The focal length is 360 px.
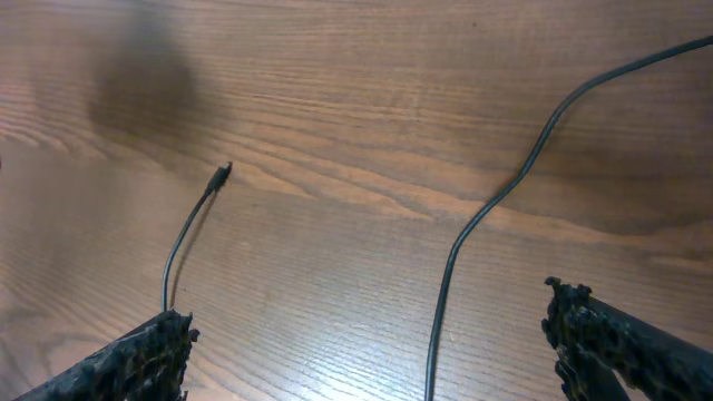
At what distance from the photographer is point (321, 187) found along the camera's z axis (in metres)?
0.312

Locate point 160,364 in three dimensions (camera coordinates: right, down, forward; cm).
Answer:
(-4.6, 4.0, 8.6)

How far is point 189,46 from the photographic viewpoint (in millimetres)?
404

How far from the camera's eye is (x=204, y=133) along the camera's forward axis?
0.370m

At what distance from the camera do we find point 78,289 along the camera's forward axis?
0.384 meters

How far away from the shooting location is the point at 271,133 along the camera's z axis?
0.341 meters

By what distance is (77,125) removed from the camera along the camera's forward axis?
0.442 meters

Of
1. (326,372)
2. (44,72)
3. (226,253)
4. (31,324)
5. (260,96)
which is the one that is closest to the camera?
(326,372)

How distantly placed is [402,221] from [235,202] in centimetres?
15.9

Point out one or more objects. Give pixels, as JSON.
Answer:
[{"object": "cable", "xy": [486, 208]}]

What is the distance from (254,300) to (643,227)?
29.1 centimetres

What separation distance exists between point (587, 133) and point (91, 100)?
529mm

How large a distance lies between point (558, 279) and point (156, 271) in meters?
0.349

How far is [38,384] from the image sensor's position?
0.374 metres

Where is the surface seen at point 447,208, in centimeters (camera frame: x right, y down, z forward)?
(7.1, 0.8, 27.3)

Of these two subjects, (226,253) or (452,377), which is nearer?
(452,377)

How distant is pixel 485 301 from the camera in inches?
9.89

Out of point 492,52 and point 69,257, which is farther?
point 69,257
